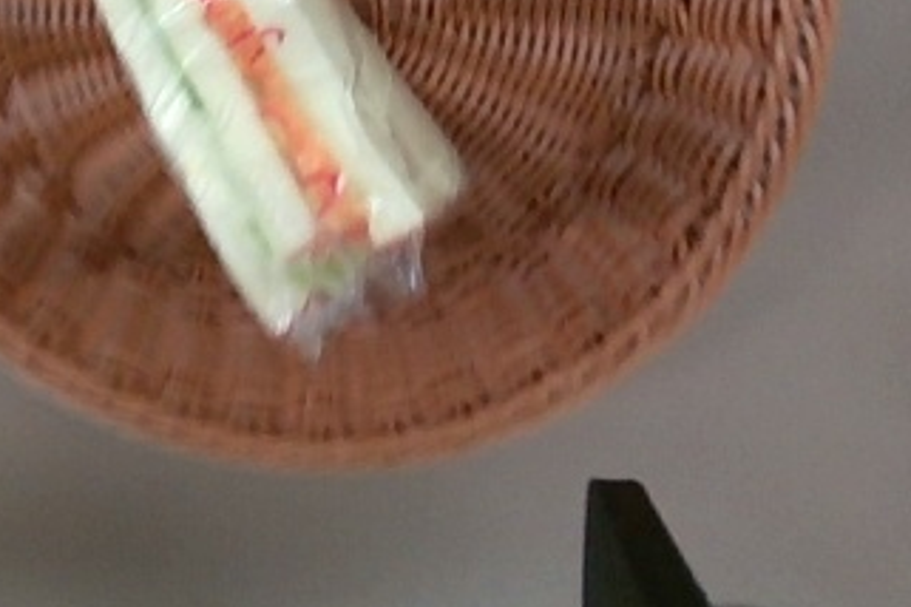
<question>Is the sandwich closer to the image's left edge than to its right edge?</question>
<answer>Yes</answer>
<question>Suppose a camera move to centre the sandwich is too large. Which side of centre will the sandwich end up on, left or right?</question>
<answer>Right</answer>
